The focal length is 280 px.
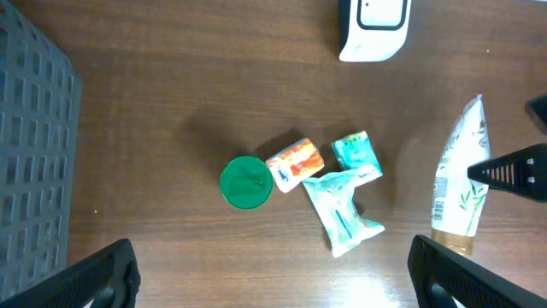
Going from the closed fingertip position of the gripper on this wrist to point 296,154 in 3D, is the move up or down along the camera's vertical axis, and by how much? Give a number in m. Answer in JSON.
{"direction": "up", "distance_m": 0.034}

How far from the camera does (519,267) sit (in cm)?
48.1

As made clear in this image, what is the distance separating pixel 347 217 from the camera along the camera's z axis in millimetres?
398

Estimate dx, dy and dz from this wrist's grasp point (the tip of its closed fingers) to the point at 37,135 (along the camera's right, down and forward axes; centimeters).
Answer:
(-25.2, -5.4, 19.6)

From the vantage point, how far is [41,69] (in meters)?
0.292

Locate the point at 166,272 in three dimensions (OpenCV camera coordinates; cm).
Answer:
(-15.9, 17.2, 40.3)

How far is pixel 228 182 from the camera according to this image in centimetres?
33.7

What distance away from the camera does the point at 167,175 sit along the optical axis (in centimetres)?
40.8

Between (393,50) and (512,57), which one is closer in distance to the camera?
(393,50)

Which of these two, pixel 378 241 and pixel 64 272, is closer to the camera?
pixel 64 272

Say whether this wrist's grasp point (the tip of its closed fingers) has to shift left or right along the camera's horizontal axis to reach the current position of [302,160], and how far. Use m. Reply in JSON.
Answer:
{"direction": "right", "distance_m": 0.042}

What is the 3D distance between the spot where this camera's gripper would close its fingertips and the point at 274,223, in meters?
0.339

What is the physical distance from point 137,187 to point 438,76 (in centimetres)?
52.2

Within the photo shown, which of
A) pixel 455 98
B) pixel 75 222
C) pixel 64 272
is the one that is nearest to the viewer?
pixel 64 272

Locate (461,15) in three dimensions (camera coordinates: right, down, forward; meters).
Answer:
(0.329, -0.246, 0.485)

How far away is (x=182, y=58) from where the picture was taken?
41.8 centimetres

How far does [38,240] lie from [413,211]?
1.705 feet

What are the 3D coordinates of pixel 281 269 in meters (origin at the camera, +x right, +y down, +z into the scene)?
(0.010, 0.175, 0.426)

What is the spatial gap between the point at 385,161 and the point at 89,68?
47.6 cm

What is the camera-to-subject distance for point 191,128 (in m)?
0.416

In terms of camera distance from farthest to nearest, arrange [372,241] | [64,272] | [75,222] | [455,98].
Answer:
[455,98] → [372,241] → [75,222] → [64,272]

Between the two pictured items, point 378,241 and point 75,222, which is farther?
point 378,241

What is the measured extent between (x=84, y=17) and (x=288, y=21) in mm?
304

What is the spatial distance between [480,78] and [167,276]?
613 millimetres

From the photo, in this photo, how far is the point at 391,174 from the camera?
0.456 m

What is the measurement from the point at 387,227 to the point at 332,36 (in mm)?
324

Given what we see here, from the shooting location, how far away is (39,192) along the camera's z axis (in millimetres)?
308
